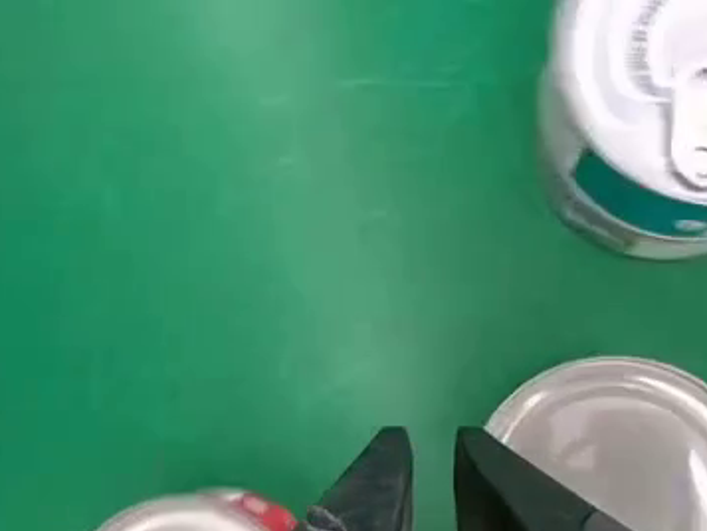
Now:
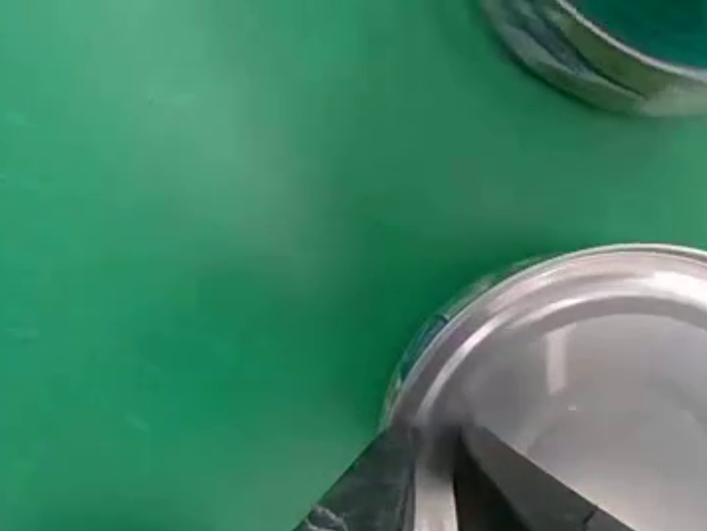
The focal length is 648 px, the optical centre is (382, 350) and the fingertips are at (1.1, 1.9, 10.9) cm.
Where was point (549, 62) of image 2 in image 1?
[574, 218]
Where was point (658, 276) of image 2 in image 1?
[635, 376]
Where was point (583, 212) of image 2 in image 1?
[591, 328]
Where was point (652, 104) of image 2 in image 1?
[639, 250]
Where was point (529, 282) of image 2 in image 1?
[550, 377]
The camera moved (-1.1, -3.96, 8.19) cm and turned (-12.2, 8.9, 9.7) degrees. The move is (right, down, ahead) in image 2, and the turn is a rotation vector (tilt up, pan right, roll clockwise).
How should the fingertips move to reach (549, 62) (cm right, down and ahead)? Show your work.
Same point in image 1: (574, 218)
Lens distortion: small
Corrected for the turn = (574, 218) rotated by (12.2, -8.9, -9.7) degrees = (441, 48)
Parallax in x = 441 - 549 = -108 px
Pixels from centre = 441 - 382 = 59 px
Depth = (focal length * move right - pixels from centre * move ahead) / parallax = (648 * (-1.1) - 59 * 8.19) / (-108) = (-712.8 - 483.21) / (-108) = -1196.01 / (-108) = 11.1 cm
Right of the camera = (x - centre x) * depth / focal length = (549 - 382) * 11.1 / 648 = 2.9 cm
Down from the camera = (y - centre y) * depth / focal length = (62 - 350) * 11.1 / 648 = -4.9 cm
From the fingertips = (right, down, depth) - fingertips = (2.9, -4.9, 11.1) - (1.1, 1.9, 10.9) = (1.8, -6.8, 0.2) cm
Is that point where the fingertips would close? no
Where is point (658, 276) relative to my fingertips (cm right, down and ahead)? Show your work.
Same point in image 1: (635, 376)
Lens distortion: small
Corrected for the turn = (635, 376) rotated by (12.2, -8.9, -9.7) degrees = (518, 205)
Parallax in x = 518 - 658 = -140 px
Pixels from centre = 518 - 382 = 136 px
Depth = (focal length * move right - pixels from centre * move ahead) / parallax = (648 * (-1.1) - 136 * 8.19) / (-140) = (-712.8 - 1113.84) / (-140) = -1826.64 / (-140) = 13.0 cm
Right of the camera = (x - centre x) * depth / focal length = (658 - 382) * 13.0 / 648 = 5.5 cm
Down from the camera = (y - centre y) * depth / focal length = (276 - 350) * 13.0 / 648 = -1.5 cm
From the fingertips = (right, down, depth) - fingertips = (5.5, -1.5, 13.0) - (1.1, 1.9, 10.9) = (4.4, -3.4, 2.1) cm
Is that point where the fingertips would close? no
